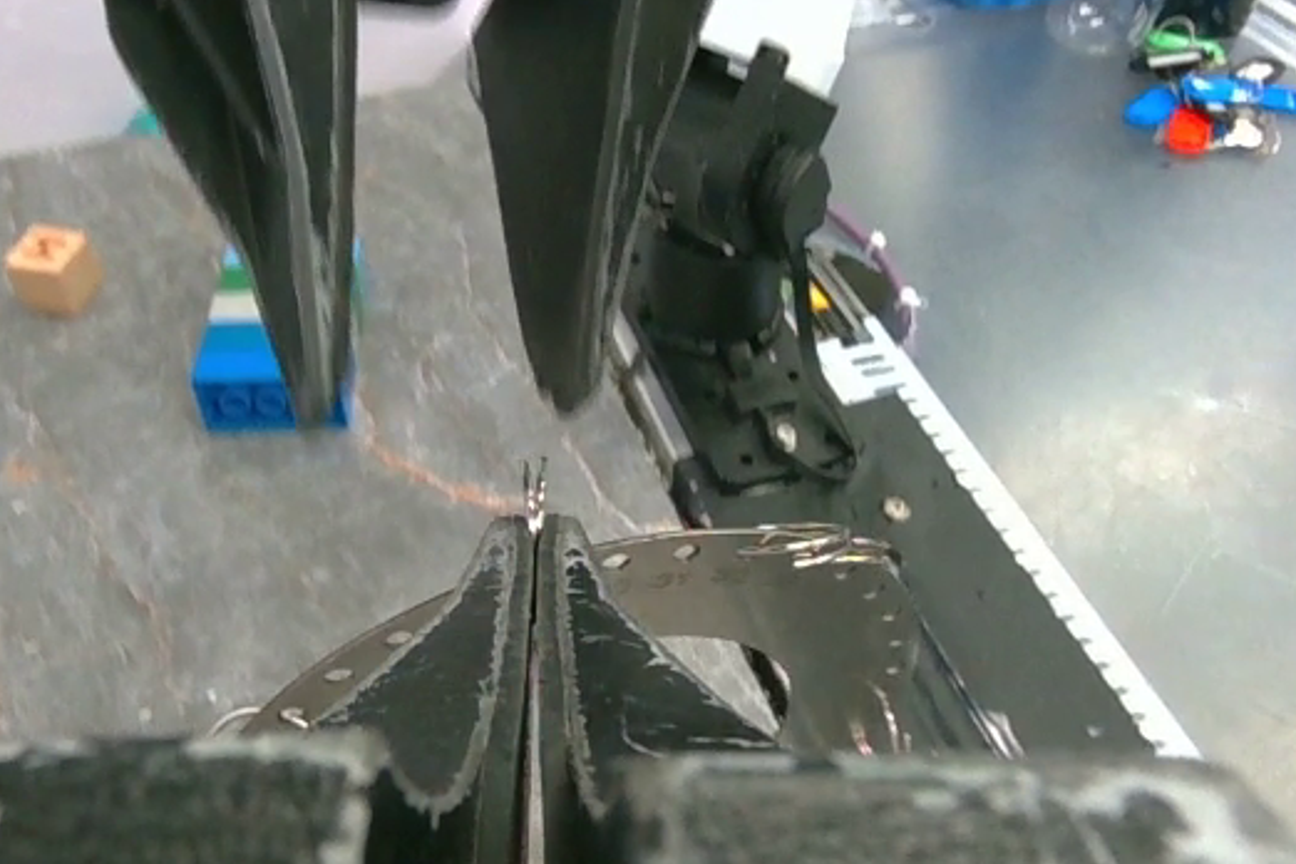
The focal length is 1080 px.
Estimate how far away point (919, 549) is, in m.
0.431
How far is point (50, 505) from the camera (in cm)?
45.2
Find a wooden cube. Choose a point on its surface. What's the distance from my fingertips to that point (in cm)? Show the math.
Where the fingertips would meet: pixel (536, 540), depth ≈ 14.9 cm
Wooden cube: pixel (55, 271), depth ≈ 51.6 cm
Forward = object depth − fingertip depth = 51.6 − 14.9 = 36.7 cm
Right of the fingertips ≈ -23.7 cm
Down from the fingertips ≈ -8.3 cm
Total distance = √(forward² + right² + down²) = √(36.7² + (-23.7)² + (-8.3)²) = 44.5 cm
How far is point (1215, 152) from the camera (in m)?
0.625
